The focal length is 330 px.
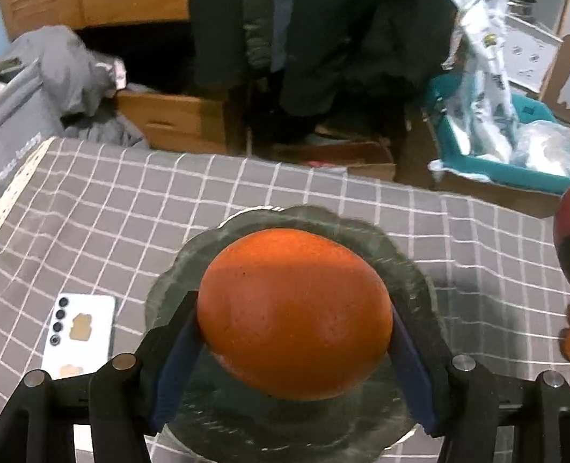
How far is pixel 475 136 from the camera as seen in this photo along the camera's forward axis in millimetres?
527

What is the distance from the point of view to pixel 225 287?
8.9cm

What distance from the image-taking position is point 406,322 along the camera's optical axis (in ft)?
0.310

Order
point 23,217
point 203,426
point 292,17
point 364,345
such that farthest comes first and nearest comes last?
point 292,17 > point 23,217 > point 203,426 > point 364,345

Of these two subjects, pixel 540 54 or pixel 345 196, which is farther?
pixel 540 54

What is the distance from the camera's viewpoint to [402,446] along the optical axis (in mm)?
218

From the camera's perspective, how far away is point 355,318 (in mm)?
88

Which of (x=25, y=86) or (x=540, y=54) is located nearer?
(x=25, y=86)

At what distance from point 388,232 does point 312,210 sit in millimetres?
94

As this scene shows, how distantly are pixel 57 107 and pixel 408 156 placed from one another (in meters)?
0.781

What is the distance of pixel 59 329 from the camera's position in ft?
0.855

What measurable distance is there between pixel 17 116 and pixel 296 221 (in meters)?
0.432

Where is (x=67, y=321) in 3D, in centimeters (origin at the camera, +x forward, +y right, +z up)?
(27.0, -21.8, -9.4)

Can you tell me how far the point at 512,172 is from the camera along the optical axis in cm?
46.5

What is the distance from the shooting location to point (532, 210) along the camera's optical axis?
0.532 m

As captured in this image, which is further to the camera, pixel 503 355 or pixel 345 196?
pixel 345 196

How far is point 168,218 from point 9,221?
0.234 meters

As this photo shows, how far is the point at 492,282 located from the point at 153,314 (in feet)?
1.133

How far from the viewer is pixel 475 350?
0.255 metres

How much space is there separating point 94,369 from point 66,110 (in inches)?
23.43

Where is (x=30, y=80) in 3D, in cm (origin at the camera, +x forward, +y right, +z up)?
(34.1, -38.2, 21.5)

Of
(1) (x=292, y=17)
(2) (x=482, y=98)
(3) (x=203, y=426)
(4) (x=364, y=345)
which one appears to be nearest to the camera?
(4) (x=364, y=345)

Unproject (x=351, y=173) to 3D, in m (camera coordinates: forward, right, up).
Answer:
(0.716, 0.148, 0.128)
